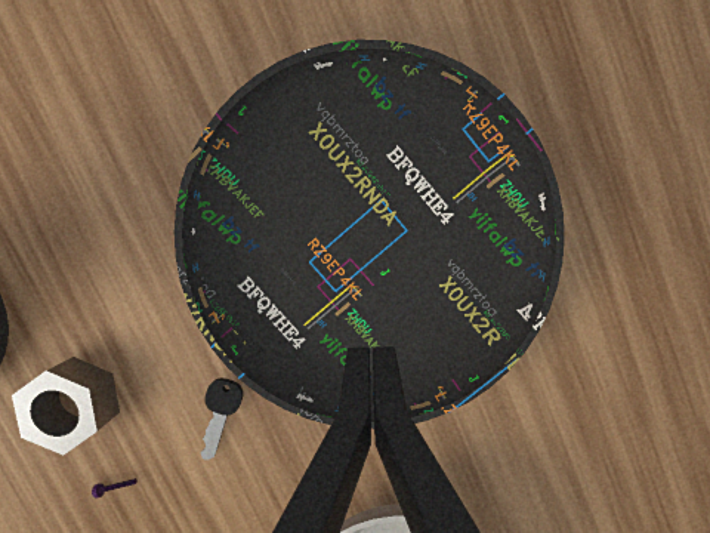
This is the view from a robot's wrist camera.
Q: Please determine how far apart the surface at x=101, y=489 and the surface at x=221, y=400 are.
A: 8 cm.
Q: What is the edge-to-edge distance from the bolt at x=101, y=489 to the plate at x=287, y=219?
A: 9 cm.
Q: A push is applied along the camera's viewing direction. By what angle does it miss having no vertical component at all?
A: 81 degrees.
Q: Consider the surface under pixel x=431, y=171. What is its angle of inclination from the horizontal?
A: 0 degrees.
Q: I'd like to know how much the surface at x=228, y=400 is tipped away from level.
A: 0 degrees.
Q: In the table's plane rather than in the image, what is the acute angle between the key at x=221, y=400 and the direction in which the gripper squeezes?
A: 70 degrees.
